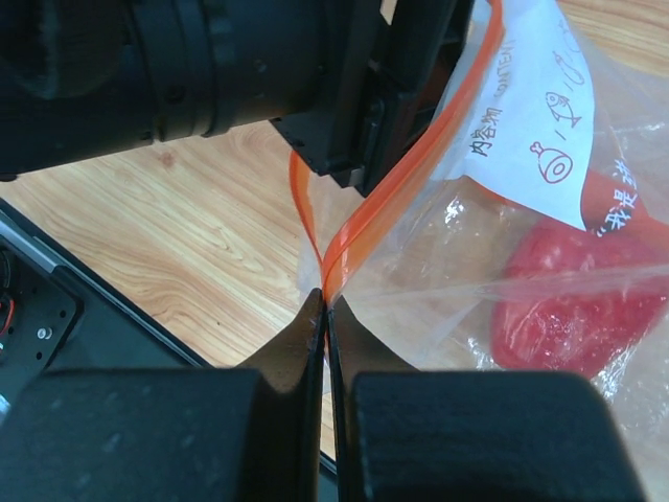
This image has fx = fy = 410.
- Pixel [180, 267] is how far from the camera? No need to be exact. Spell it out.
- thirty-three centimetres
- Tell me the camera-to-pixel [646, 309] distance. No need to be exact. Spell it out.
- twenty-two centimetres
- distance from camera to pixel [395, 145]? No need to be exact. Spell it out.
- fifteen centimetres
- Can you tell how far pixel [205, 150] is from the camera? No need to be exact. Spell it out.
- thirty-four centimetres
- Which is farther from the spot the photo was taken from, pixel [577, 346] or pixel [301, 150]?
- pixel [577, 346]
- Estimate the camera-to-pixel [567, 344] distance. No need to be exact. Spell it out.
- twenty-three centimetres
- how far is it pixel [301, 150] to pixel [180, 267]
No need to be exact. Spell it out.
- twenty centimetres
